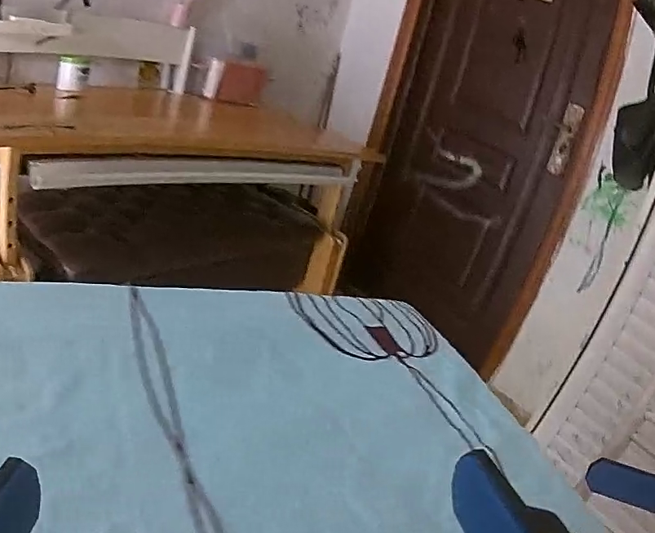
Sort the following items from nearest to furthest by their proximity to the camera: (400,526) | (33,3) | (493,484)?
(493,484)
(400,526)
(33,3)

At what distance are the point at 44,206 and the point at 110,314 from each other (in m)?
0.94

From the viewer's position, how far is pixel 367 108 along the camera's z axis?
205.4 centimetres

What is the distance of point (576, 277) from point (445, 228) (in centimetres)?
57.3

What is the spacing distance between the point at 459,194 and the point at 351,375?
1.65 m

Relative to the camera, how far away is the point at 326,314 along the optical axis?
16.93 inches

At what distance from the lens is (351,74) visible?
2.08m

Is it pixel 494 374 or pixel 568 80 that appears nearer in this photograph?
pixel 568 80

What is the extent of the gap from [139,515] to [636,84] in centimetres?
174.1

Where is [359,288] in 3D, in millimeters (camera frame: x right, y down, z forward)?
(144, 98, 2260)

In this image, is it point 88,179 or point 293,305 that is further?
point 88,179

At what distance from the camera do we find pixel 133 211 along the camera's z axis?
3.928 ft

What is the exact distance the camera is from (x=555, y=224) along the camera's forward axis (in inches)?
62.61

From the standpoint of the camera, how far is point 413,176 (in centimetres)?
201.9

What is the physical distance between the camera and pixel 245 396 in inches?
11.97

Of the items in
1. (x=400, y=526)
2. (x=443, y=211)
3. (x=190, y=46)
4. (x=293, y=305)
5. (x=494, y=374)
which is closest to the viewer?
(x=400, y=526)

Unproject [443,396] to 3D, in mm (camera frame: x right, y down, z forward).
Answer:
(93, 99, 378)

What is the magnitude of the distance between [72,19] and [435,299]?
165.0cm

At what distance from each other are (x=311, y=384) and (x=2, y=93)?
1.17 meters

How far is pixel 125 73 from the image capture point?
1456 millimetres

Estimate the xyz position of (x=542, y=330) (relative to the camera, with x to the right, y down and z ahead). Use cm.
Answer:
(76.5, 20.4, 165.1)

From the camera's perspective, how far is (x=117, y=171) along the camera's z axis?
919mm

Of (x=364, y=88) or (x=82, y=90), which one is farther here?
(x=364, y=88)
